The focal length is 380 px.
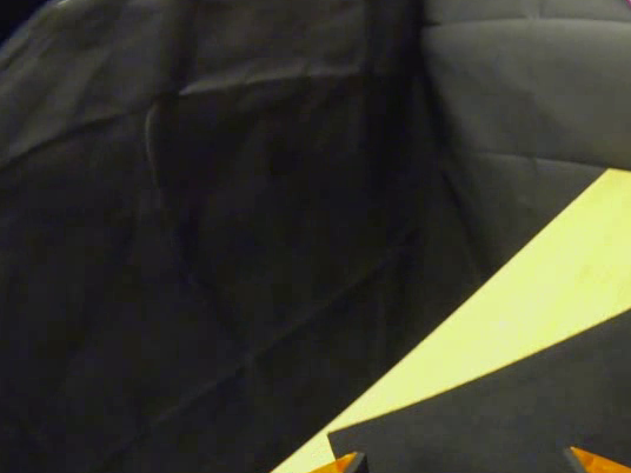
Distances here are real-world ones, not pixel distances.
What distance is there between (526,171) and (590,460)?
751 millimetres

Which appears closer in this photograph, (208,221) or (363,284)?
(208,221)

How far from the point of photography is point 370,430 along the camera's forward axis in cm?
17.1

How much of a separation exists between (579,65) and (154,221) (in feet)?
2.501

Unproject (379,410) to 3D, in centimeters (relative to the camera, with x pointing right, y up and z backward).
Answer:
(3.0, -10.7, -18.4)

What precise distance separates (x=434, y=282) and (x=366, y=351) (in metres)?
0.283

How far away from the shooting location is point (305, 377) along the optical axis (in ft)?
1.860

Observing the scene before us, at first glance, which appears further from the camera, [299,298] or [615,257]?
[299,298]

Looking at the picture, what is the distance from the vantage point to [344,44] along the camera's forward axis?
0.588m

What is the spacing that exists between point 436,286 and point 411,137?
0.402 m

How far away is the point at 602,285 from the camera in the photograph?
222mm

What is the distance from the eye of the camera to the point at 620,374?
0.141 metres

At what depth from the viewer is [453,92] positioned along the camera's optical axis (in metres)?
0.762

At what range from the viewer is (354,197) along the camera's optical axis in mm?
640

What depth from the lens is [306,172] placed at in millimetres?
558

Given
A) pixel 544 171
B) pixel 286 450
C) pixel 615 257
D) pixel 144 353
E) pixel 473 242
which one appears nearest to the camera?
pixel 615 257

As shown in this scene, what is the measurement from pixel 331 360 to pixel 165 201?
15.71 inches

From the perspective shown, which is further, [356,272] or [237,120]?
[356,272]

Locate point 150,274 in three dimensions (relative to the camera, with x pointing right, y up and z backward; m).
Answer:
(-0.198, -0.039, -0.409)

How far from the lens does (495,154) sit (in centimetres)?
74.2

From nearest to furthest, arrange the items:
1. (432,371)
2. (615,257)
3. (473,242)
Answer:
(432,371)
(615,257)
(473,242)

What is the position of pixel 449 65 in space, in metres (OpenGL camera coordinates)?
(0.258, 0.459, -0.747)

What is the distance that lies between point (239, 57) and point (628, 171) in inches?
27.62
